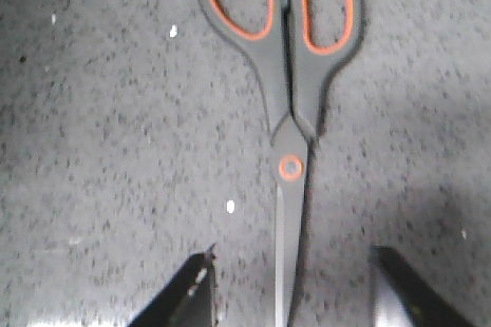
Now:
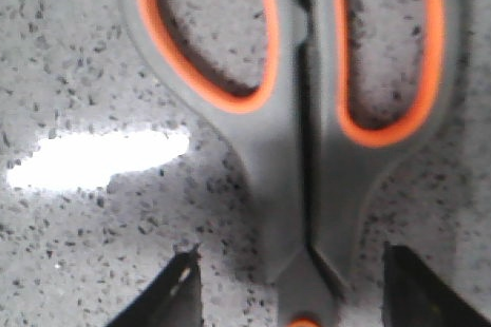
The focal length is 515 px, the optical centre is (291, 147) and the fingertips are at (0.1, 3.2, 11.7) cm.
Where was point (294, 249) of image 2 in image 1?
[284, 113]
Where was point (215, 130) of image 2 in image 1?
[242, 51]
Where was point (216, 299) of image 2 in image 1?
[240, 158]
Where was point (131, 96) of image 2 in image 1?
[198, 45]
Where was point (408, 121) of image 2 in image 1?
[340, 43]
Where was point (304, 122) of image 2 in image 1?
[287, 50]
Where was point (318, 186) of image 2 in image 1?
[295, 76]
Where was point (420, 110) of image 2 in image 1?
[346, 37]
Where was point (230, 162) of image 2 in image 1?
[249, 77]
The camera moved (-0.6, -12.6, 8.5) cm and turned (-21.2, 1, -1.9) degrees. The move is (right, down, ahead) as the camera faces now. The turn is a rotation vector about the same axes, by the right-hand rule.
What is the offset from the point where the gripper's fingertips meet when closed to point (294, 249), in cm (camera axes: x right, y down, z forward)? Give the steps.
Same point in image 1: (284, 113)
Lens distortion: small
Corrected for the turn = (284, 113) rotated by (21.2, -1, 1.9) degrees = (278, -93)
Parallax in y = -93 - 249 = -342 px
Pixels from centre = -93 - 147 = -240 px
Depth = (focal length * move down - pixels from centre * move ahead) / parallax = (515 * (-12.6) - (-240) * 8.5) / (-342) = (-6489 - (-2040)) / (-342) = -4449 / (-342) = 13.0 cm
Right of the camera = (x - centre x) * depth / focal length = (294 - 291) * 13.0 / 515 = 0.1 cm
Down from the camera = (y - centre y) * depth / focal length = (249 - 147) * 13.0 / 515 = 2.6 cm
From the fingertips = (right, down, depth) - fingertips = (0.1, 2.6, 13.0) - (0.1, 3.2, 11.7) = (0.0, -0.6, 1.3) cm
Between the fingers? maybe
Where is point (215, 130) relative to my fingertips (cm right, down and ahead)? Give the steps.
Same point in image 1: (242, 51)
Lens distortion: small
Corrected for the turn = (242, 51) rotated by (21.2, -1, 1.9) degrees = (232, -174)
Parallax in y = -174 - 130 = -304 px
Pixels from centre = -174 - 147 = -321 px
Depth = (focal length * move down - pixels from centre * move ahead) / parallax = (515 * (-12.6) - (-321) * 8.5) / (-304) = (-6489 - (-2728.5)) / (-304) = -3760.5 / (-304) = 12.4 cm
Right of the camera = (x - centre x) * depth / focal length = (215 - 291) * 12.4 / 515 = -1.8 cm
Down from the camera = (y - centre y) * depth / focal length = (130 - 147) * 12.4 / 515 = -0.4 cm
From the fingertips = (right, down, depth) - fingertips = (-1.8, -0.4, 12.4) - (0.1, 3.2, 11.7) = (-1.9, -3.6, 0.7) cm
Between the fingers? no
